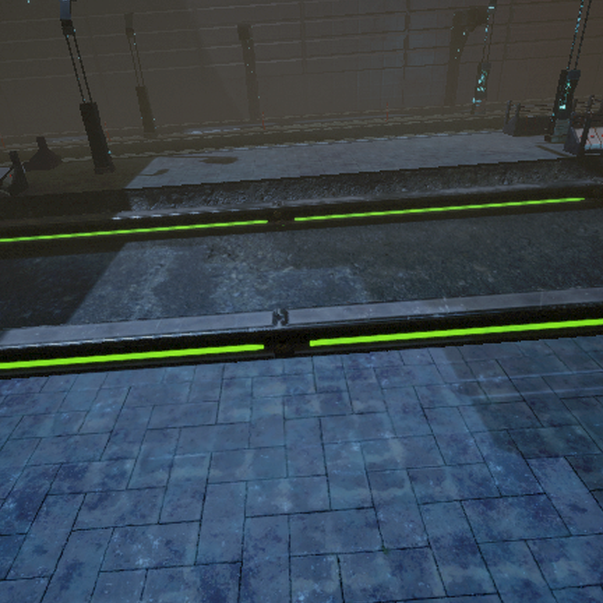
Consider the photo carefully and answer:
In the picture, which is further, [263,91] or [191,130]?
[263,91]

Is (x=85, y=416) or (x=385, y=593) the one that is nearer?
(x=385, y=593)

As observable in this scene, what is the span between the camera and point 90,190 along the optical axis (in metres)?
15.0

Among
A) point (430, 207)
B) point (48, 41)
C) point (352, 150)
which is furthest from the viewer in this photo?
point (48, 41)

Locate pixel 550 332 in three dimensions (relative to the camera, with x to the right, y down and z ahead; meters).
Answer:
(4.49, 0.56, 8.14)

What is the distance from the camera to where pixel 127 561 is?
398 centimetres

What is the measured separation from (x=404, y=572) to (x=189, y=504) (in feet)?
6.91

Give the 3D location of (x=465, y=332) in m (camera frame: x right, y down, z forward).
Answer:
(3.01, 0.57, 8.25)

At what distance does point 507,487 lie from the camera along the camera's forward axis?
4454 mm

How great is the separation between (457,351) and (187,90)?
26118 mm

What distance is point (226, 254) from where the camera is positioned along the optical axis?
12.4 meters

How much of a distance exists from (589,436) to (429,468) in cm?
186

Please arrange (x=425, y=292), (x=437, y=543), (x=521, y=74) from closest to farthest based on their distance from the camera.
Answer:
(x=437, y=543) → (x=425, y=292) → (x=521, y=74)

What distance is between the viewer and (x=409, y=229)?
525 inches

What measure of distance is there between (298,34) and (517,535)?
2775 cm

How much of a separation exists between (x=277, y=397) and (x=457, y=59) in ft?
88.6

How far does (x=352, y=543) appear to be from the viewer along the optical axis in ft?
13.2

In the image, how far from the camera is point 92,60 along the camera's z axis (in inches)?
1006

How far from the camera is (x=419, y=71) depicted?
2707 cm

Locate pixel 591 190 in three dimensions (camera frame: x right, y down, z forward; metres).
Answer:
(9.07, -3.49, 14.11)

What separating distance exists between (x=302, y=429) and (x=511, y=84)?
29966mm

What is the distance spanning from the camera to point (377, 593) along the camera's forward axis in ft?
12.0

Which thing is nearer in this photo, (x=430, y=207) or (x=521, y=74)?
(x=430, y=207)
